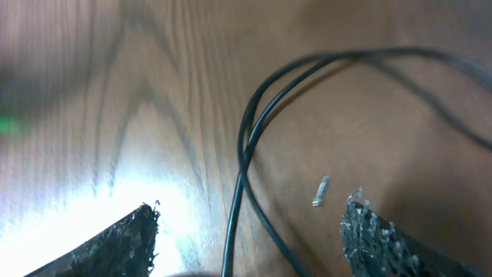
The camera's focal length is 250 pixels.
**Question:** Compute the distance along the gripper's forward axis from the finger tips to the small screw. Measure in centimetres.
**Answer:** 8.1

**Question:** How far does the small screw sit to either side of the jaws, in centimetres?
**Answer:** 6.0 right

